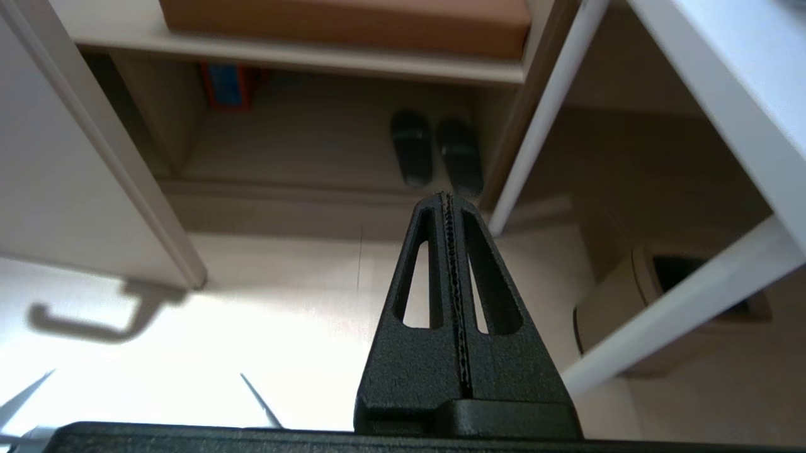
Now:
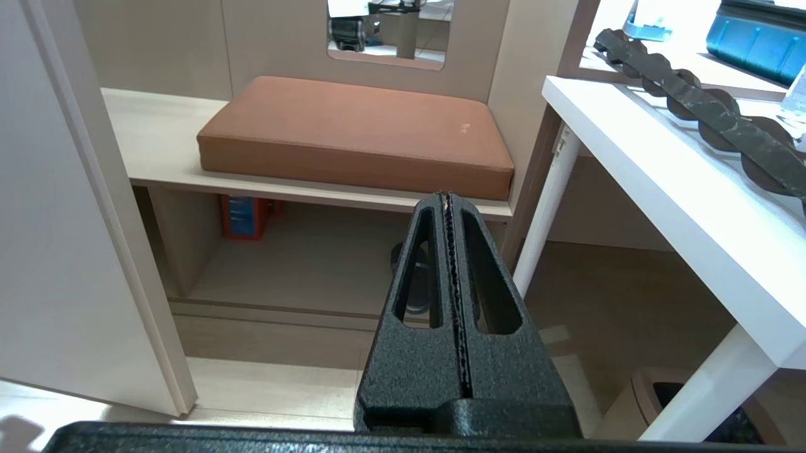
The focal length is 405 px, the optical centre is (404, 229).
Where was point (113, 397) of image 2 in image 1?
[124, 272]
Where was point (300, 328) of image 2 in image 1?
[300, 203]
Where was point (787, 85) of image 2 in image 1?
out of view
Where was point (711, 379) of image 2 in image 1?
[727, 269]
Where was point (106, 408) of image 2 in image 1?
[121, 284]
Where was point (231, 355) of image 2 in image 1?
[234, 231]
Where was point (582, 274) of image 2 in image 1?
[592, 142]
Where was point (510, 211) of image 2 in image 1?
[522, 75]
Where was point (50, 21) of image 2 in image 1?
out of view
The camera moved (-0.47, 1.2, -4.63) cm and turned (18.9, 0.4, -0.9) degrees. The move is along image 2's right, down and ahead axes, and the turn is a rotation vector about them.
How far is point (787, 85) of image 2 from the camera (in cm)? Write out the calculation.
Same point in image 1: out of view, so can't triangulate
Estimated depth ~ 74.8 cm
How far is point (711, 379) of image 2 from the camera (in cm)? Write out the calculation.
Same point in image 1: (727, 269)
Lens distortion: small
With the camera's turn undone = (727, 269) rotated by (-18.9, -0.4, 0.9) degrees = (751, 419)
Parallax in x = 751 - 711 = 40 px
Pixels from centre = 751 - 404 = 347 px
Depth = (focal length * move right - pixels from centre * move ahead) / parallax = (405 * (-0.47) - 347 * (-4.63)) / 40 = (-190.35 - (-1606.61)) / 40 = 1416.26 / 40 = 35.4 cm
